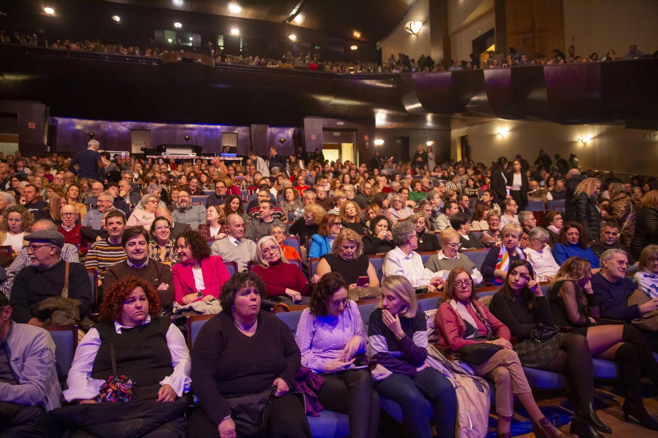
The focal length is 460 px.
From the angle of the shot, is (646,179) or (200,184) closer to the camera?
(200,184)

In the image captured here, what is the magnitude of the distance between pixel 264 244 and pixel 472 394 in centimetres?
142

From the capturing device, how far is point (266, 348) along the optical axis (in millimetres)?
1994

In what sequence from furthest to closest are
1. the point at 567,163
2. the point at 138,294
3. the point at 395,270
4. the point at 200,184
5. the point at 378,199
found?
1. the point at 567,163
2. the point at 200,184
3. the point at 378,199
4. the point at 395,270
5. the point at 138,294

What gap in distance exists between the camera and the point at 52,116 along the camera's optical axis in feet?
39.8

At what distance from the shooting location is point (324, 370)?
6.97 feet

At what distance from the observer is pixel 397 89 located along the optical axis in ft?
43.0

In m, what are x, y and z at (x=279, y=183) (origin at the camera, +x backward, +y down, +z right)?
(-6.78, -0.53, -0.73)

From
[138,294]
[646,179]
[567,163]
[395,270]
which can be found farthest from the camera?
[567,163]

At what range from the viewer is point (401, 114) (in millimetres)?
14312

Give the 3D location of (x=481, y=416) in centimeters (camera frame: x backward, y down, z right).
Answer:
(-206, 89, 69)

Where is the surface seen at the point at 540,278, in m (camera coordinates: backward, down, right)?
(-3.43, 0.45, 1.58)

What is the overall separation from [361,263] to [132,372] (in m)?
1.63

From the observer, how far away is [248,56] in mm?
15242

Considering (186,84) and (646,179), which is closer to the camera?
(646,179)

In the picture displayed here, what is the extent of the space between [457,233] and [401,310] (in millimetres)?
1357

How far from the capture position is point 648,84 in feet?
30.3

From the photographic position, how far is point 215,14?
1473 centimetres

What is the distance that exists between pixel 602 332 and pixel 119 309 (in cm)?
246

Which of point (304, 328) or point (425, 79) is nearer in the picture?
point (304, 328)

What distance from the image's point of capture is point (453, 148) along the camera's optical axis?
17344 mm

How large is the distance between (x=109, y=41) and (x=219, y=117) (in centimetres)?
377

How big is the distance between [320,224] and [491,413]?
1.84 m
